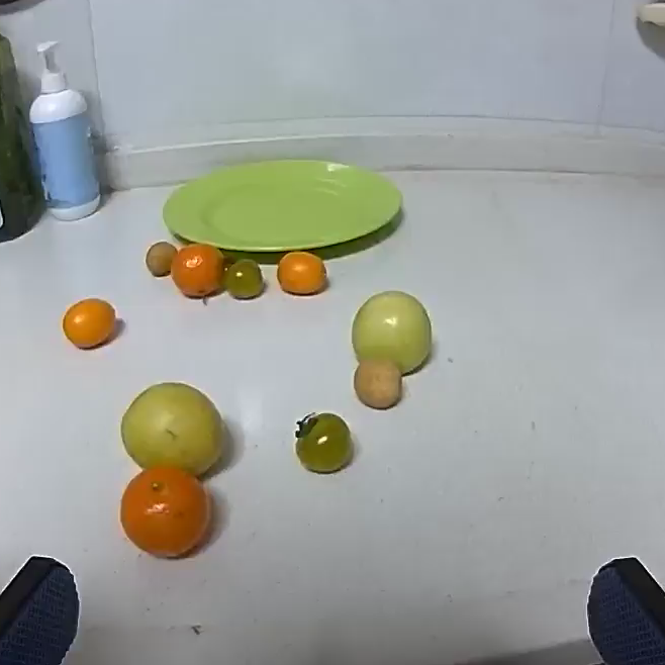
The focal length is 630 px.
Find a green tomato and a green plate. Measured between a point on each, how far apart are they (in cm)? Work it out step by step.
Green tomato: at (324, 443), depth: about 31.3 cm
Green plate: at (282, 207), depth: about 59.6 cm
Offset in the image plane: about 20.4 cm
Depth offset = 59.6 - 31.3 = 28.3 cm
Distance = sqrt(offset in the image plane^2 + depth offset^2) = sqrt(20.4^2 + 28.3^2) = 34.9 cm
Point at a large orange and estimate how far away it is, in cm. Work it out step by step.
Position in the image: (166, 511)
Edges: (166, 467), (166, 559)
Size in pixels = 559 - 467 = 92 px
Real size: about 4.2 cm
Distance from the camera = focal length * real size / size in pixels = 630 * 4.2 / 92 = 28.8 cm
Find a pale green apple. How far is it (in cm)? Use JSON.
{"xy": [172, 428], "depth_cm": 29.5}
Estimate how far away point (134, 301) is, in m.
0.47
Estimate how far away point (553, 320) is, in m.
0.44
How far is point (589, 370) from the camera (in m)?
0.39
